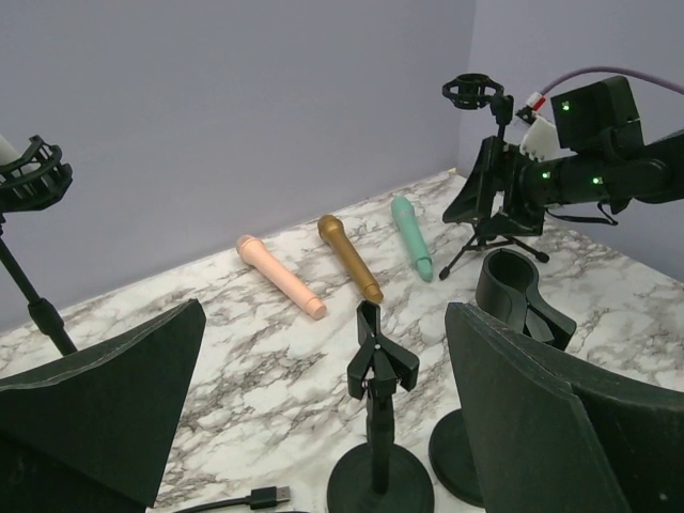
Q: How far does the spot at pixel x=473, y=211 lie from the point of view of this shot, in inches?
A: 21.2 in
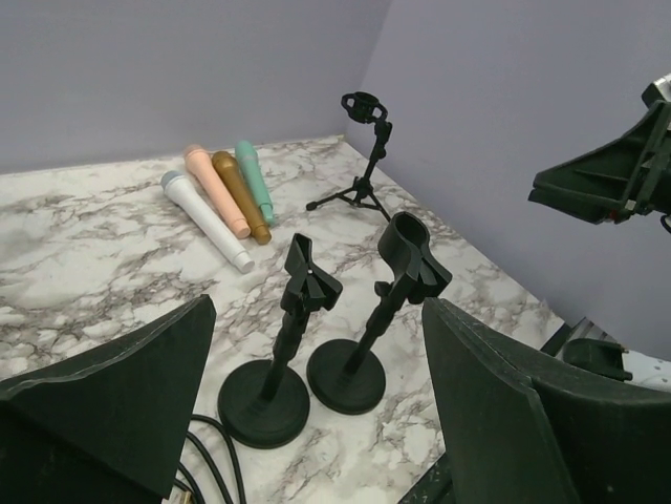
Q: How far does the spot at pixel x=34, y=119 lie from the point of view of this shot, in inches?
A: 24.4 in
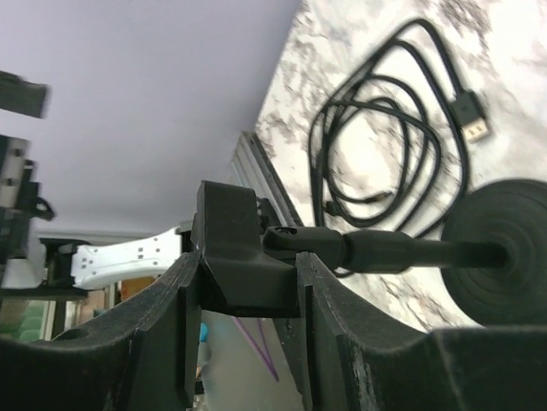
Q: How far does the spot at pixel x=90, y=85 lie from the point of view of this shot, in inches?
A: 24.6 in
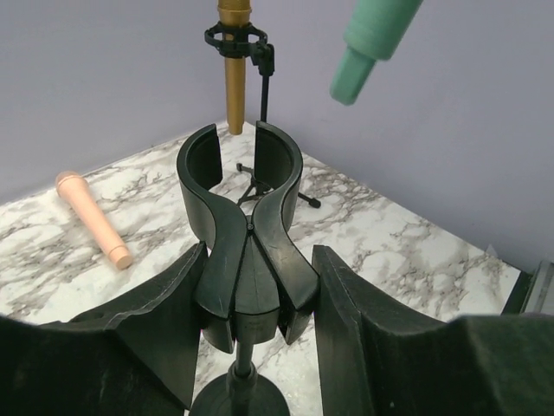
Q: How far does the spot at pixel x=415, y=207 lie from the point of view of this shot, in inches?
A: 27.3 in
